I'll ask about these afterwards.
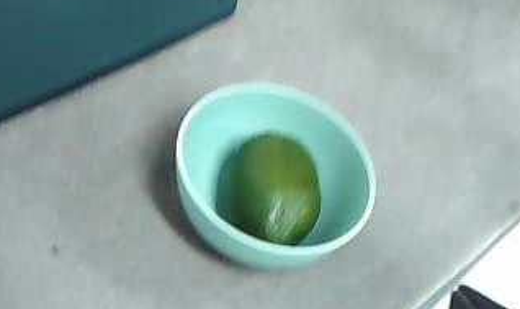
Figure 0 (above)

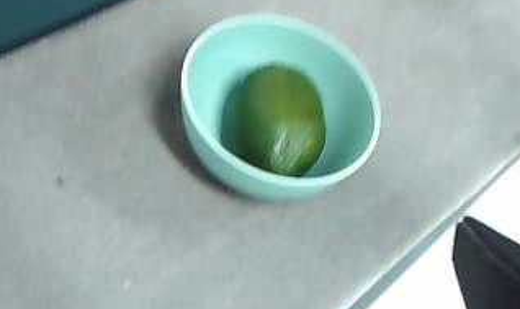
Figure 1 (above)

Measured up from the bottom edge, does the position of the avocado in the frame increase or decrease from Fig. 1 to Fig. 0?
decrease

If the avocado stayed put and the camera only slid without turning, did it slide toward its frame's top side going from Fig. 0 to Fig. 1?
no

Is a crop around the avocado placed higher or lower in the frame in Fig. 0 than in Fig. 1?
lower

